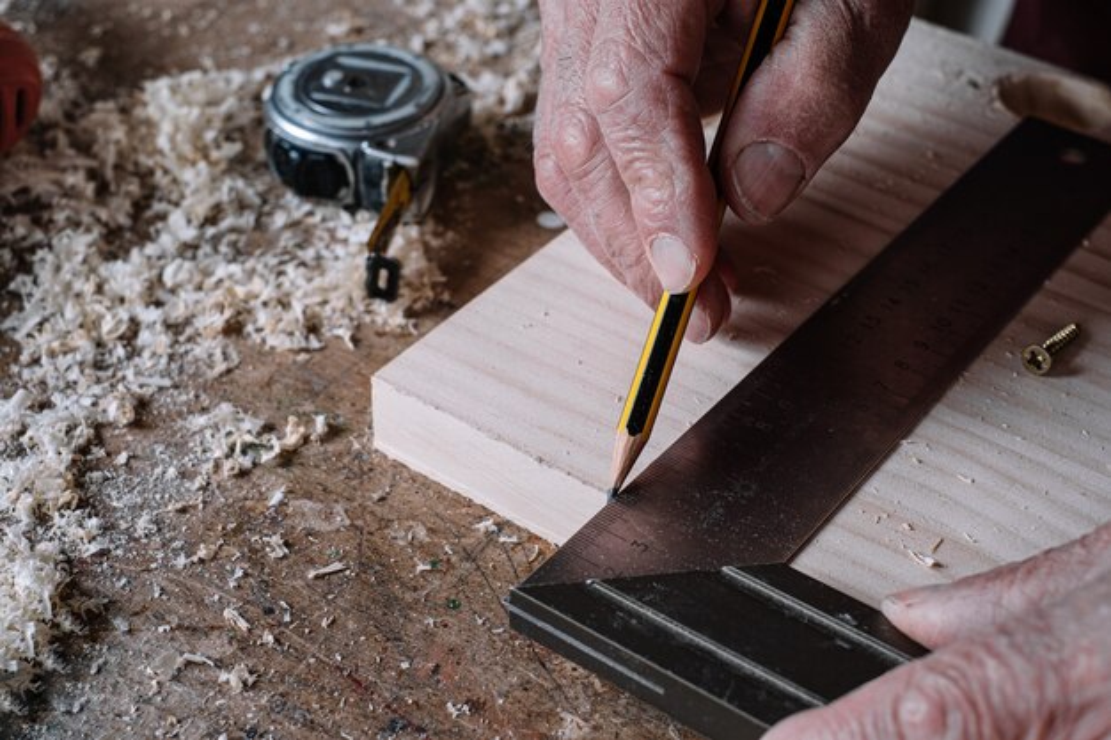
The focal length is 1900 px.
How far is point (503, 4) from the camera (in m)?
0.823
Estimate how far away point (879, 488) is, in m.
0.541
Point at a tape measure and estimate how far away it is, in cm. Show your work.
Location: (366, 137)
Edge pixels: (338, 47), (396, 297)
Apparent size = sqrt((396 - 338)^2 + (297 - 47)^2) = 257 px
Real size: about 9.0 cm
Distance = focal length * real size / apparent size = 1900 * 9.0 / 257 = 66.5 cm
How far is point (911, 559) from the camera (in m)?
0.522
